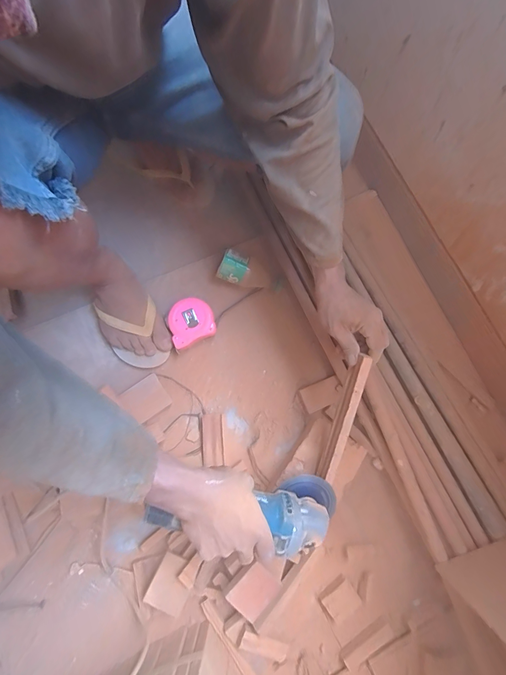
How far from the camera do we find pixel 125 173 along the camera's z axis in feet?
2.171

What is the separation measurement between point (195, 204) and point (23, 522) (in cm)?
65.6

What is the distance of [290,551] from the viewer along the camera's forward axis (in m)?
0.408

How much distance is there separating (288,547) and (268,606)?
162 mm

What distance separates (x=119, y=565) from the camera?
52.8 centimetres

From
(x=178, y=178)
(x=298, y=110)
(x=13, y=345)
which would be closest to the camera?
(x=13, y=345)

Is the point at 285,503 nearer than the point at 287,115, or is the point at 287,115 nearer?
the point at 287,115

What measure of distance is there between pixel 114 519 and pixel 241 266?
49.2cm

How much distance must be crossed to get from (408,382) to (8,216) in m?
0.590

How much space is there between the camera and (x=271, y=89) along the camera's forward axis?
1.042ft

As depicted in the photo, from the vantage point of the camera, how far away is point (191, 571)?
0.492 m

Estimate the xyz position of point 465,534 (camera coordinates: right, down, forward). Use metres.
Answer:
(0.348, 0.323, 0.521)

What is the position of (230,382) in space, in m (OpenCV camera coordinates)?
(-0.043, 0.085, 0.599)

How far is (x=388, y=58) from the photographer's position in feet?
1.690

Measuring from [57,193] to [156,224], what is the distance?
41.6 cm

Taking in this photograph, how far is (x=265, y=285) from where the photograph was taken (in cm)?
62.6

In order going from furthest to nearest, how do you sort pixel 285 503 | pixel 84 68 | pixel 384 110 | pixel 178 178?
1. pixel 178 178
2. pixel 384 110
3. pixel 285 503
4. pixel 84 68

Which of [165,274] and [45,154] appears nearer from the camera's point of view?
[45,154]

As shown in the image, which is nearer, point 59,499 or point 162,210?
point 59,499

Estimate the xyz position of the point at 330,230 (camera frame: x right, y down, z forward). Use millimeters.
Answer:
(98, -136, 403)

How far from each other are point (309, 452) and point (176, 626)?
1.130ft

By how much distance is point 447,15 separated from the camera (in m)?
0.410

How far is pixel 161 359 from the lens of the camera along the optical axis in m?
0.596
